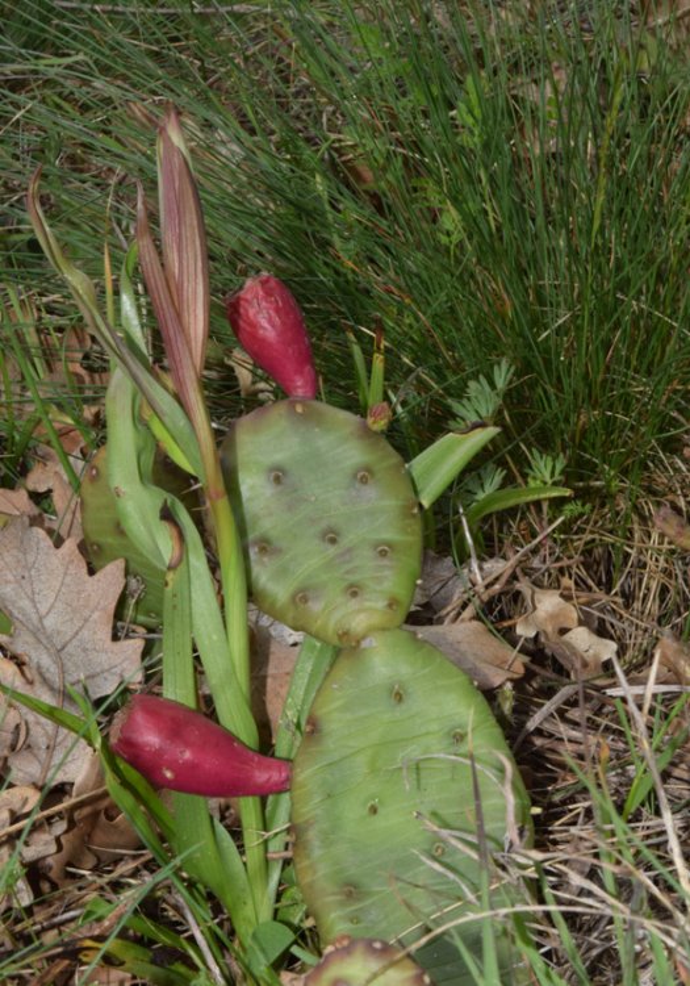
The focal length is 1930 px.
Check which of the dry stick at pixel (502, 572) and the surface at (450, 778) is farther from the camera. Answer: It's the dry stick at pixel (502, 572).
Find the distance between the surface at (539, 329) and the camera. Measure in inches. Answer: Its depth is about 19.7in.
I'd like the distance from the camera to the surface at (226, 268). Measure in inches. Answer: Close to 21.1in.
Estimate the camera's range to the surface at (639, 497). Measure in inches. Answer: The surface at (639, 497) sits about 20.1in away.
Find the real distance, not the image one, between the surface at (539, 329) and the dry stick at pixel (502, 572). Measure in inches. Answer: Somewhere around 2.5in.
